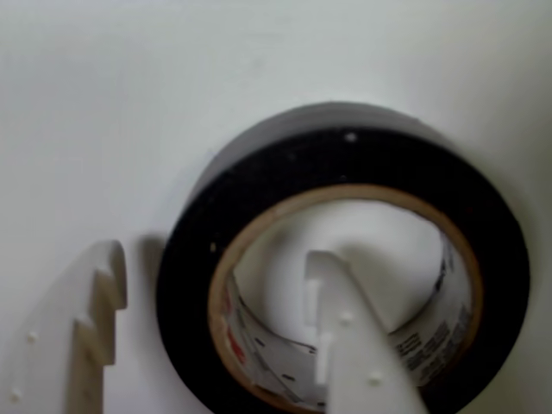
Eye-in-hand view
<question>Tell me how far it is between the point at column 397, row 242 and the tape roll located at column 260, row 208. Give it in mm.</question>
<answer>74 mm</answer>
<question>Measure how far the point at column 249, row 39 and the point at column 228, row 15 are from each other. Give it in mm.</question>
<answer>13 mm</answer>
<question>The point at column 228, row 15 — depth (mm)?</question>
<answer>91 mm</answer>
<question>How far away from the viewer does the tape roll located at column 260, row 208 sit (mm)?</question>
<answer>79 mm</answer>
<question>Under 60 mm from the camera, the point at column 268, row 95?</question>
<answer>no</answer>
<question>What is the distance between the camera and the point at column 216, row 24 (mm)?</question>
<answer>92 mm</answer>
